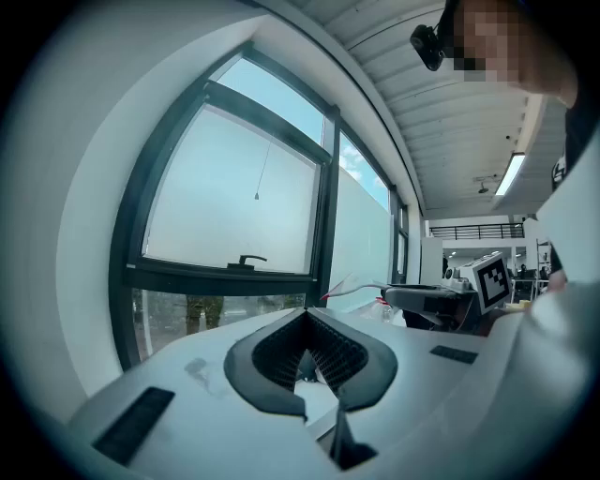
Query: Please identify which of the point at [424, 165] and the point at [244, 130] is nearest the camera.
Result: The point at [244, 130]
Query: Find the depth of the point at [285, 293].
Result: 68.9 cm
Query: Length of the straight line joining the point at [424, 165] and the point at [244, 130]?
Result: 282.5 cm
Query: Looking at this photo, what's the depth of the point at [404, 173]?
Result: 187.4 cm
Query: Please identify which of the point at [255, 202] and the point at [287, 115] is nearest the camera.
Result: The point at [255, 202]
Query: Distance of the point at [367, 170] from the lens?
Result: 163.3 cm
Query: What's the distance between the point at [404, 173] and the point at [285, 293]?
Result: 247.2 cm
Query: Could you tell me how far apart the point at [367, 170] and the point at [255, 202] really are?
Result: 160.3 cm
